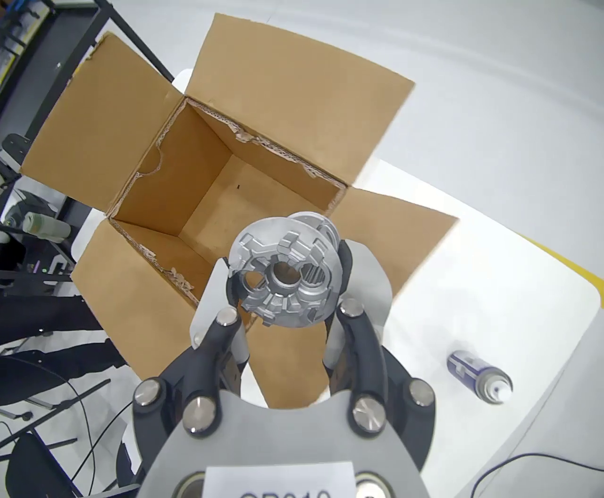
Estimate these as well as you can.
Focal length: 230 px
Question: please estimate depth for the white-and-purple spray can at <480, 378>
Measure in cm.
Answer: 26

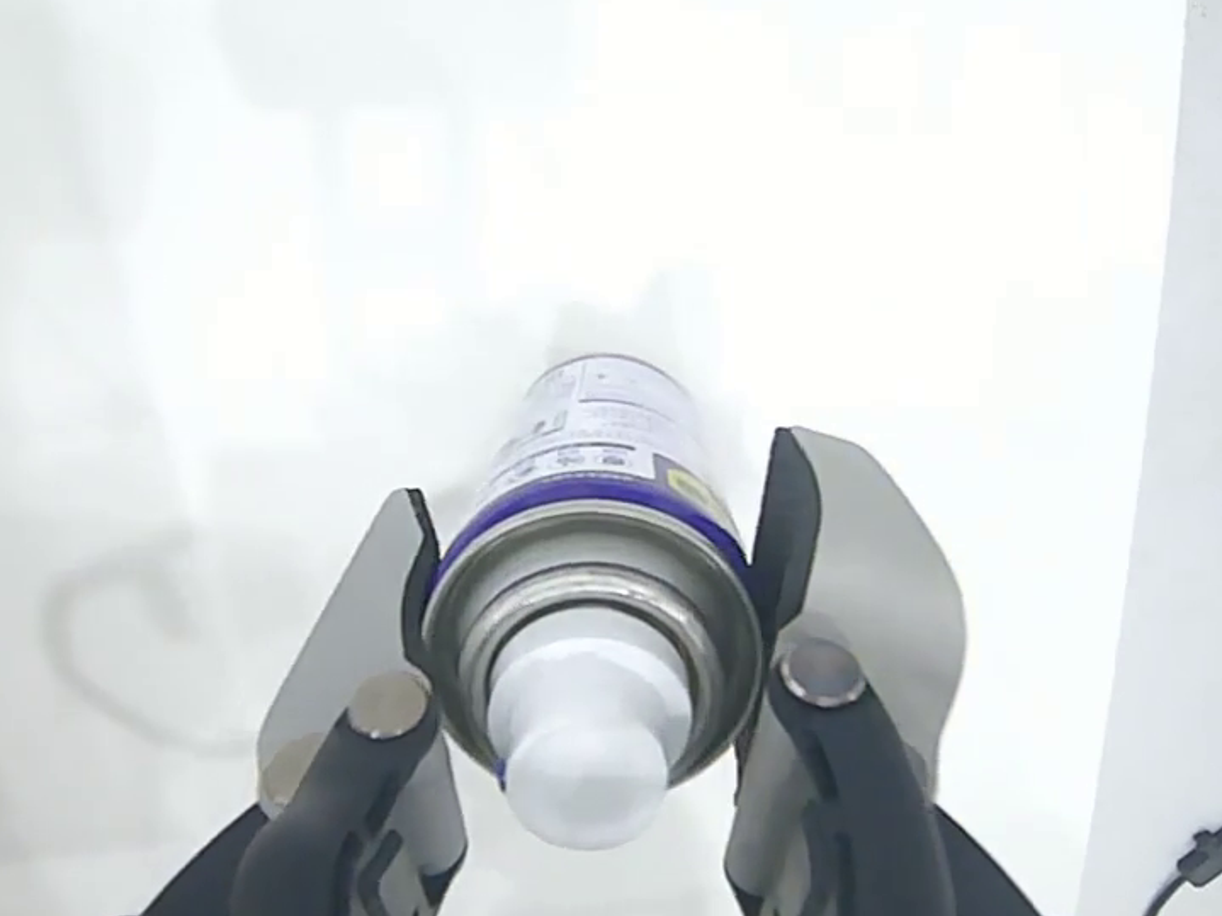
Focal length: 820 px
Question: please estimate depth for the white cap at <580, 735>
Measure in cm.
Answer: 8

